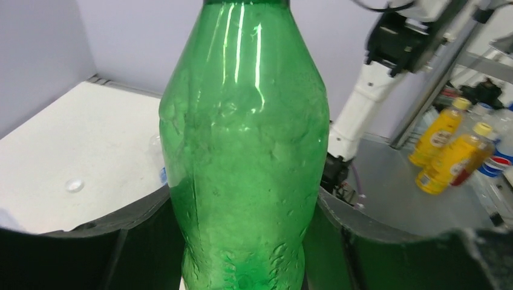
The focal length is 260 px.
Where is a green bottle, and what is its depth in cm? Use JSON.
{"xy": [245, 151], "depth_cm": 7.2}
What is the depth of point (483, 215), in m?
0.680
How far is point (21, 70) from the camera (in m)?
0.642
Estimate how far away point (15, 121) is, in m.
0.656
